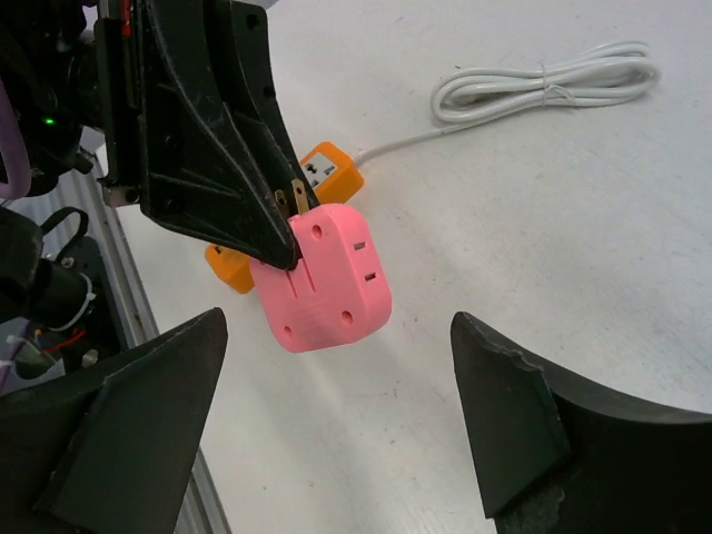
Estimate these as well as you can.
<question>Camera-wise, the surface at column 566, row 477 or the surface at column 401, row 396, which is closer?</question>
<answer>the surface at column 566, row 477</answer>
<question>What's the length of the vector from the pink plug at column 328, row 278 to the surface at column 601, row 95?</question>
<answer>~30.2 centimeters</answer>
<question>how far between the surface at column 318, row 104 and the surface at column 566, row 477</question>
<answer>~48.0 centimeters</answer>
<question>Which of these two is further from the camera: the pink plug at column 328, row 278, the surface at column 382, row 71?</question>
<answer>the surface at column 382, row 71</answer>
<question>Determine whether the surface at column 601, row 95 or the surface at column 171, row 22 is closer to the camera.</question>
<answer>the surface at column 171, row 22</answer>
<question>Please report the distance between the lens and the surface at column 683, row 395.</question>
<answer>~25.0 centimeters</answer>
